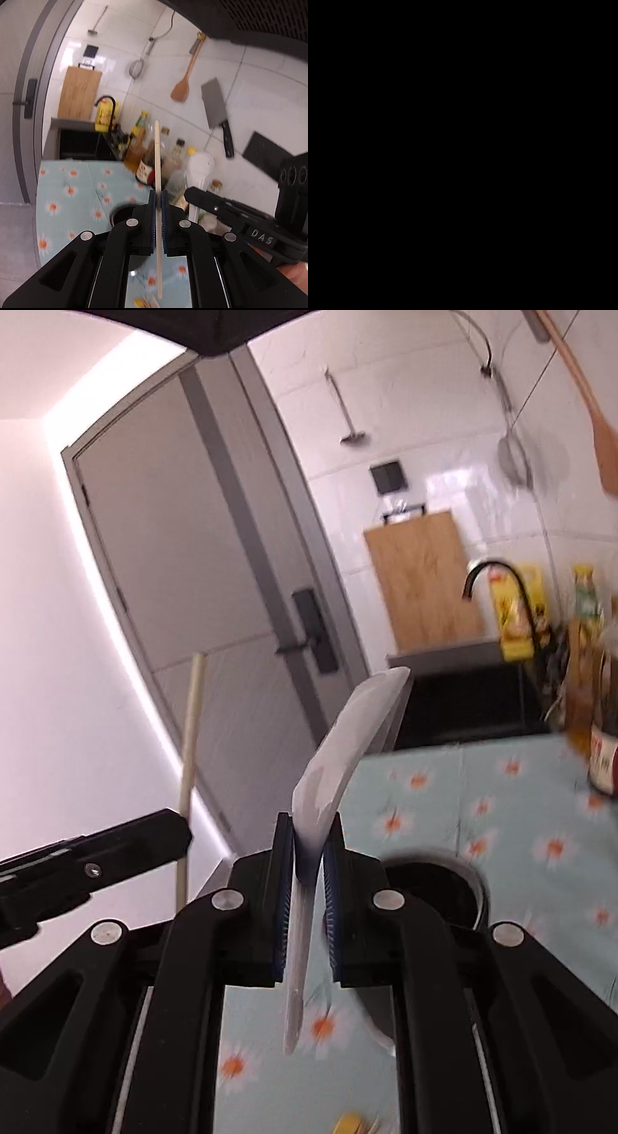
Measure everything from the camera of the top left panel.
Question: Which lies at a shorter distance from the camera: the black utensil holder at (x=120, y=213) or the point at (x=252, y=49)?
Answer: the black utensil holder at (x=120, y=213)

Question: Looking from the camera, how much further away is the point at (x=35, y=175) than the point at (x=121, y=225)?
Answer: about 34.1 in

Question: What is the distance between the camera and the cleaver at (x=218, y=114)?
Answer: about 17.7 in

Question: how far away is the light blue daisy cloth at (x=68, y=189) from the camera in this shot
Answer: about 17.3 in

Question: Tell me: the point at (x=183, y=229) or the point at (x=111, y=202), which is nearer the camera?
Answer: the point at (x=183, y=229)

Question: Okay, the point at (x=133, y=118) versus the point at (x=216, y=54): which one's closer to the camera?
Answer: the point at (x=216, y=54)

